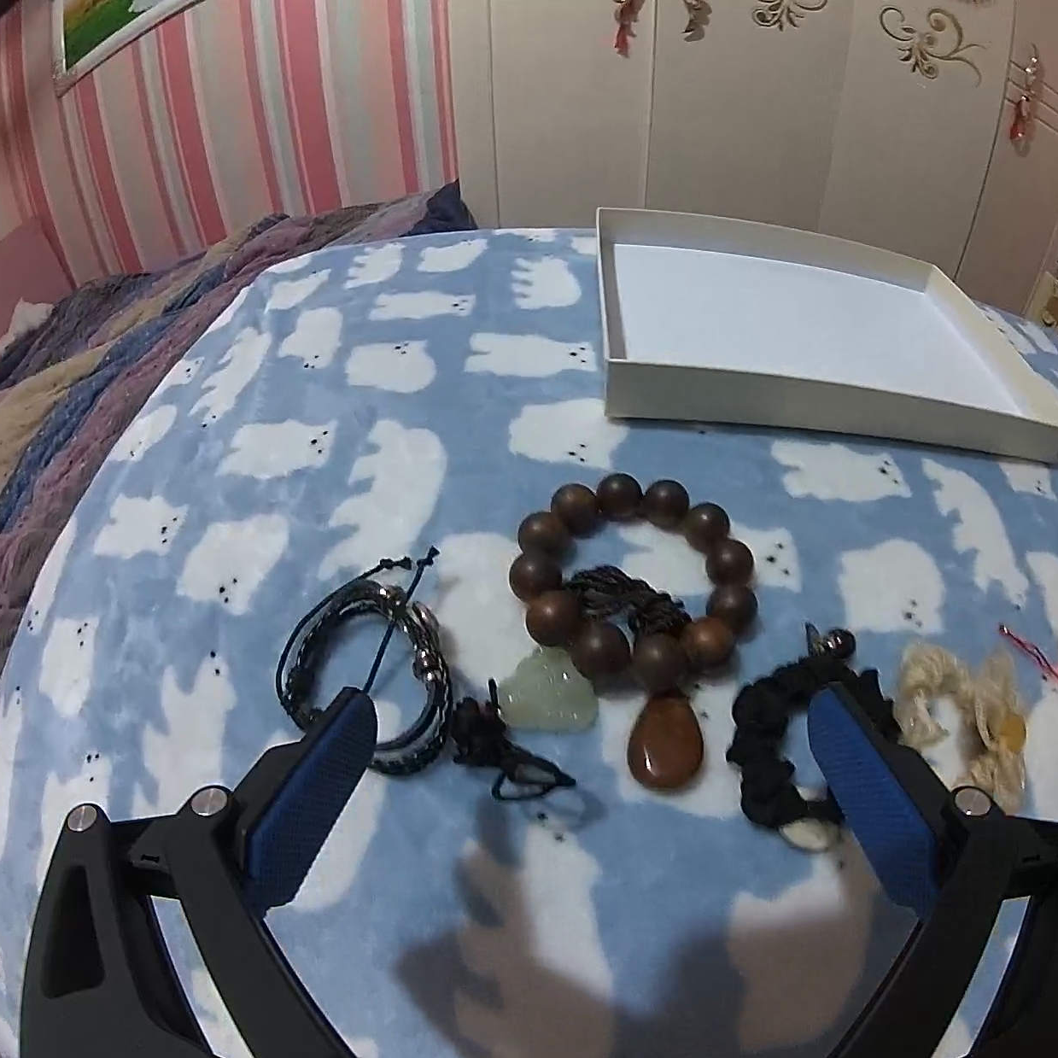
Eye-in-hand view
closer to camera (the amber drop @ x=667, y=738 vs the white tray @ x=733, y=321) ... amber drop
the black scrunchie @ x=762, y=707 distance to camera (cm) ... 15.6
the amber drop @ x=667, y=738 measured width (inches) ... 0.9
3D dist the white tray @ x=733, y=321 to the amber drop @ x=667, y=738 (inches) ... 11.0
